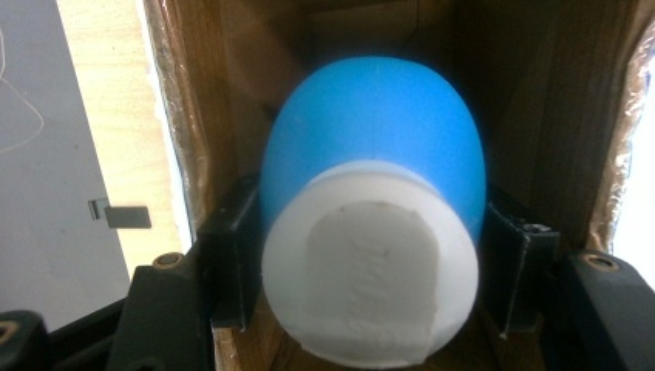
depth of the white cap at pixel [366, 282]
Measure in mm. Leave out the unit. Answer: 60
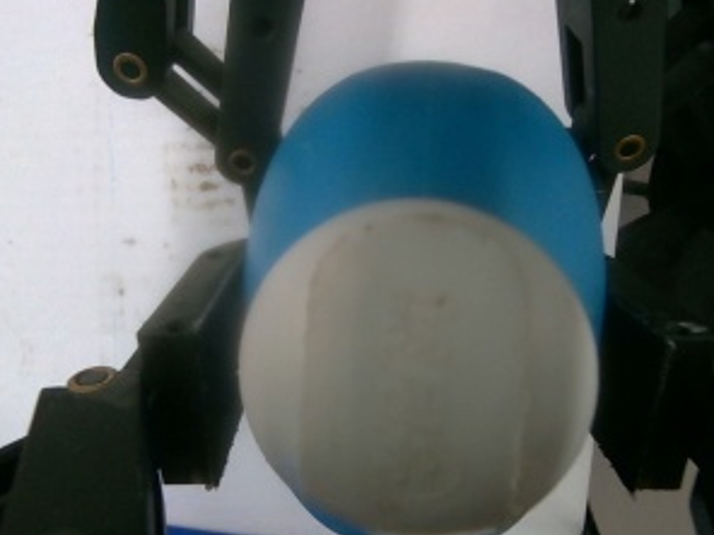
depth of pixel [618, 410]
Measure in mm. Leave out the unit. Answer: 78
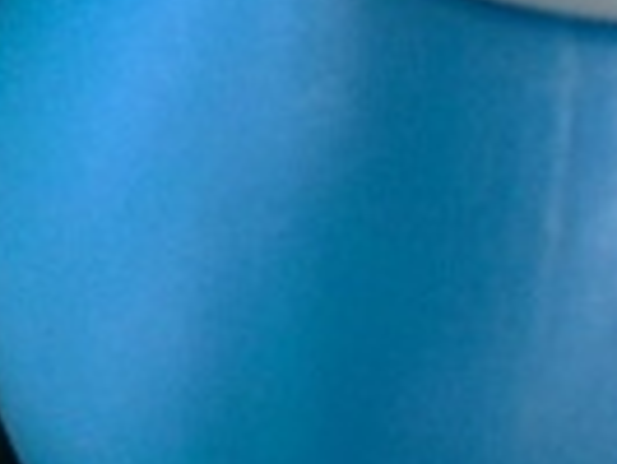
depth of the blue shoulder at pixel [433, 317]
Measure in mm. Leave out the unit. Answer: 46
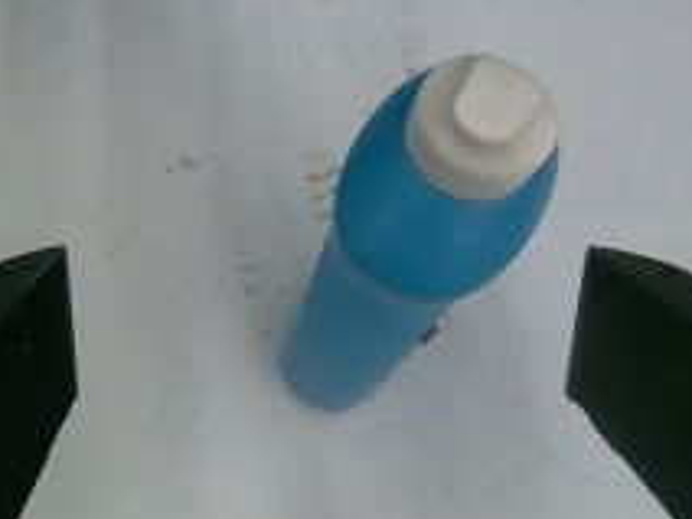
depth of the bottle at pixel [416, 243]
Measure in mm. Leave out the unit. Answer: 176
